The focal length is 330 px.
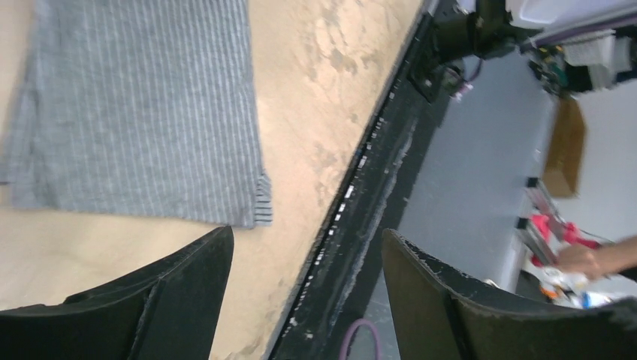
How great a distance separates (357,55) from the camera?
423 mm

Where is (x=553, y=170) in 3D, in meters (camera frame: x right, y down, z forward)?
(1.397, -0.066, 1.945)

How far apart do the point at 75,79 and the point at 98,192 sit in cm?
8.5

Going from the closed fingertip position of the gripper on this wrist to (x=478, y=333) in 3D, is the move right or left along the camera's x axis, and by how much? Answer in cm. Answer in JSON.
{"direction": "right", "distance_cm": 3.5}

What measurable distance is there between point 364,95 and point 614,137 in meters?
2.591

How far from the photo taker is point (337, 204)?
40.7 cm

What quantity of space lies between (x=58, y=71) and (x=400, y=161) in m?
0.391

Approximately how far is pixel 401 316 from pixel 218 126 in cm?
25.4

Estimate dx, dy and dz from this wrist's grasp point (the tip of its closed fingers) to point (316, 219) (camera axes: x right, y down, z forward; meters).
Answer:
(0.000, 0.021, 0.238)

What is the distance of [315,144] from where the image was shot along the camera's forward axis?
1.259 feet

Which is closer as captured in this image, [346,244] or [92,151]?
[92,151]

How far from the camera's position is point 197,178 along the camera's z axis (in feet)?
0.970

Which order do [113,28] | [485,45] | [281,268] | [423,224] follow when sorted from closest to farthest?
[113,28]
[281,268]
[485,45]
[423,224]

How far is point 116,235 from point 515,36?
1.648ft

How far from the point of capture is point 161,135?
0.903ft

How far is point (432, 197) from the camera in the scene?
0.528 meters

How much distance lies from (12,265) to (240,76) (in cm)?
23.0

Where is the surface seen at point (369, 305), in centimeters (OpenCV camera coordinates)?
(6.4, 16.8, 43.8)

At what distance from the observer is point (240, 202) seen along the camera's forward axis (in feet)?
1.063

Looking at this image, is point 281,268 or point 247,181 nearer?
point 247,181

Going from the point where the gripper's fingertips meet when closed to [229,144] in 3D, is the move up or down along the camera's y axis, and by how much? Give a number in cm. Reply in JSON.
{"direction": "up", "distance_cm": 6.1}

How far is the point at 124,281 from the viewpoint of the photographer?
0.085 m

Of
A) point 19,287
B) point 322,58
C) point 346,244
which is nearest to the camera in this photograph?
point 19,287

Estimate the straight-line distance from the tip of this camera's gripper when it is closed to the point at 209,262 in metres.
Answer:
0.046

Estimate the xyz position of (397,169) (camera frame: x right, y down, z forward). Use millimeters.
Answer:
(109, -17, 471)

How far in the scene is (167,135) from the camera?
279mm

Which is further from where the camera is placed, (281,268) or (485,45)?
(485,45)
